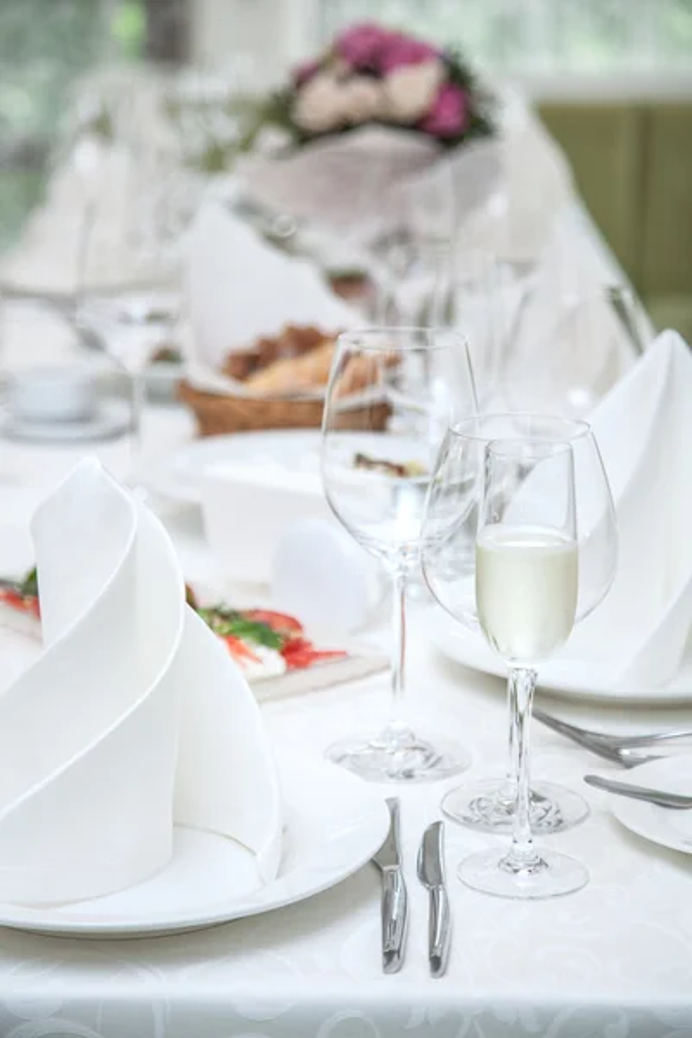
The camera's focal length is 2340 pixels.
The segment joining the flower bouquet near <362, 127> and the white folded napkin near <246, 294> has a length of 0.38 meters.
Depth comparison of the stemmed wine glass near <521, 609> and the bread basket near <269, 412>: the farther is the bread basket.
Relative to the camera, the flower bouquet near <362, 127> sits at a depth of 2.28 meters.
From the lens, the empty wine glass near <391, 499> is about 1.27 meters away.
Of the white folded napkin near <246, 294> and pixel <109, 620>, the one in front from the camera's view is pixel <109, 620>.
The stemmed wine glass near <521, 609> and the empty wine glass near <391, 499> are 0.15 meters apart.
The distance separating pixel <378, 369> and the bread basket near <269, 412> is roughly 0.45 meters.
